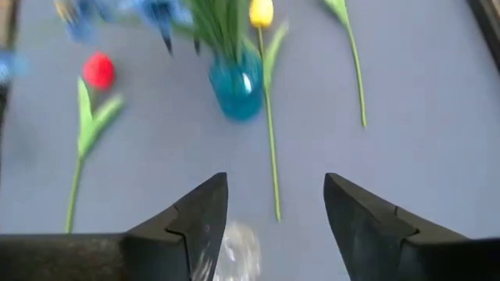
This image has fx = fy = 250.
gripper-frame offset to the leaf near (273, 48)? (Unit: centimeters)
The TCP reaches the leaf near (273, 48) after a tool-frame translation of 1.8 centimeters right, 5.4 centimeters up and 31.2 centimeters forward.
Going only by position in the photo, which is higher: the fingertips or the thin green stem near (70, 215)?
The fingertips are higher in the photo.
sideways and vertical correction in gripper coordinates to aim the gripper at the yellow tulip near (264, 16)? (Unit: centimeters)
In the tool frame, pointing the fingers straight at the yellow tulip near (264, 16) calls for a shift of 0.4 centimeters right and 9.9 centimeters up.
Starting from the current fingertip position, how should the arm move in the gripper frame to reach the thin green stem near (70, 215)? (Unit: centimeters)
The arm brings its fingertips to the thin green stem near (70, 215) by translating the gripper 25.2 centimeters left, 15.1 centimeters down and 17.6 centimeters forward.
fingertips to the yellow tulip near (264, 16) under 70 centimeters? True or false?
True
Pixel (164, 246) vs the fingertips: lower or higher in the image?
In the image, pixel (164, 246) appears lower than the fingertips.
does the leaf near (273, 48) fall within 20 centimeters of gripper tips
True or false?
False
